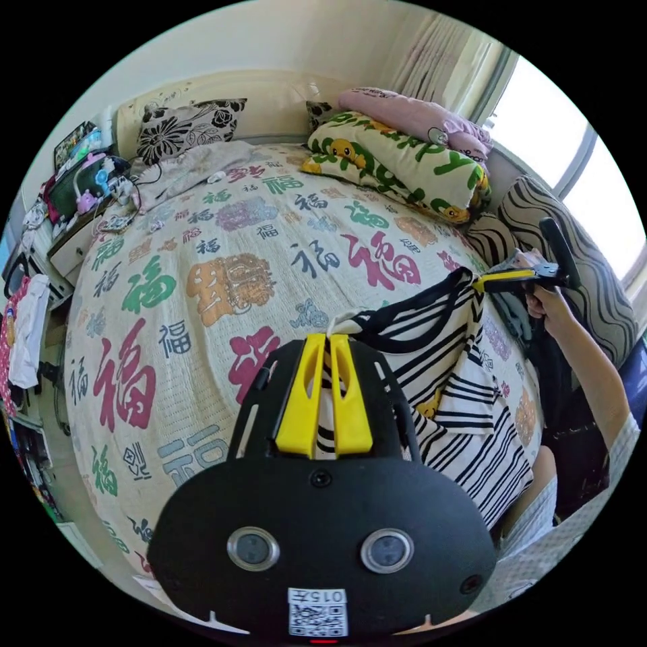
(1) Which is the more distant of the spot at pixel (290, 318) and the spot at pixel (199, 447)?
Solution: Looks like the spot at pixel (290, 318).
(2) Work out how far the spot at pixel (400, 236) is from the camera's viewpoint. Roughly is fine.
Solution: Depth: 65 centimetres.
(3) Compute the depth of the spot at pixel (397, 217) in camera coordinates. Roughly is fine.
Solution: About 73 centimetres.
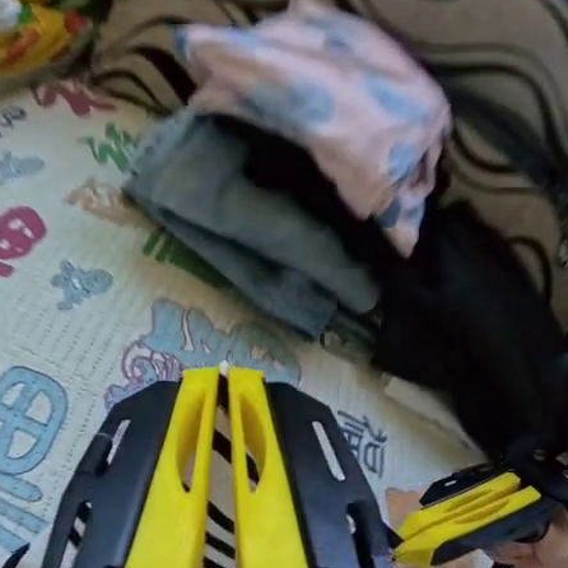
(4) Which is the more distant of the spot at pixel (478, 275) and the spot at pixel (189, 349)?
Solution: Looks like the spot at pixel (478, 275).
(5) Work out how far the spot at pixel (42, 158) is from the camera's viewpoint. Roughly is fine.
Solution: Depth: 40 centimetres.
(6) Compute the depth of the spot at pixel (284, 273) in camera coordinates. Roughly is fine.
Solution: About 44 centimetres.
